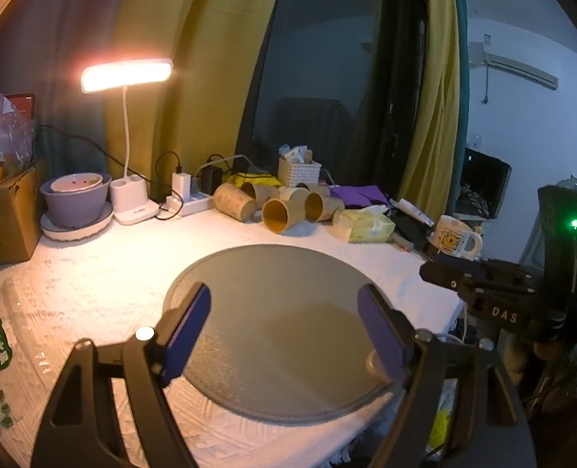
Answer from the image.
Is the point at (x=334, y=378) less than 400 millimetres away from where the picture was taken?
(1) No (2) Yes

(2) Yes

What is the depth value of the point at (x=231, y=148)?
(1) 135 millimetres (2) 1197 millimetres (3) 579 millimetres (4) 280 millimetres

(3) 579 millimetres

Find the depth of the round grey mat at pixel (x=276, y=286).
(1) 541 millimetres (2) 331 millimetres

(2) 331 millimetres

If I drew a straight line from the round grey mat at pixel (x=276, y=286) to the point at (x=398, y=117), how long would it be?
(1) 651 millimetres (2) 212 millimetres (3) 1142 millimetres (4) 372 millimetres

(3) 1142 millimetres

